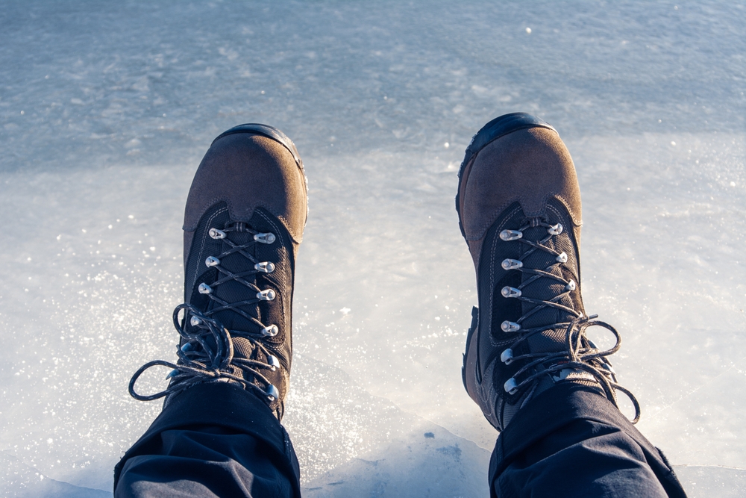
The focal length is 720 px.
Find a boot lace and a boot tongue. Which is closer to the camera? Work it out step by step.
Boot lace: at (572, 328), depth ~ 54.4 cm
Boot tongue: at (544, 295), depth ~ 60.2 cm
Depths: 54.4 < 60.2
Closer: boot lace
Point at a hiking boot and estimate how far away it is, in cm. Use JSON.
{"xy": [525, 269], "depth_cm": 61.3}
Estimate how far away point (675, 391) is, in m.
0.617
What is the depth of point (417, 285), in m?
0.679
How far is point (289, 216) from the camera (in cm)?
65.6
